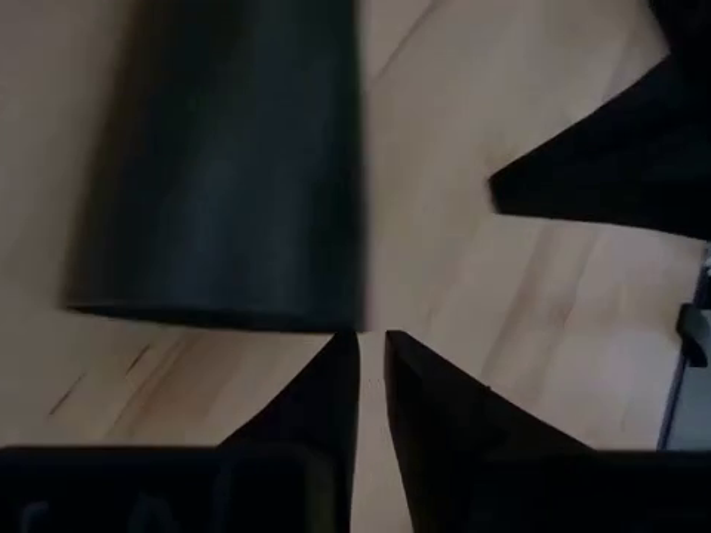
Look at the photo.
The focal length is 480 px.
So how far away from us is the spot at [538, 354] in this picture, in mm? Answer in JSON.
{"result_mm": 268}
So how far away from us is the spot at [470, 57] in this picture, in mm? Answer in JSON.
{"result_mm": 244}
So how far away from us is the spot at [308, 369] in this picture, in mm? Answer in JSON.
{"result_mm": 82}
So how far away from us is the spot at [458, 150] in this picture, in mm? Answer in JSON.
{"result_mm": 235}
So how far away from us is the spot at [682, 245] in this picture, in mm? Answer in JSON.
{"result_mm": 395}
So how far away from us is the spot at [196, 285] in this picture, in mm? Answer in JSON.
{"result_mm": 107}
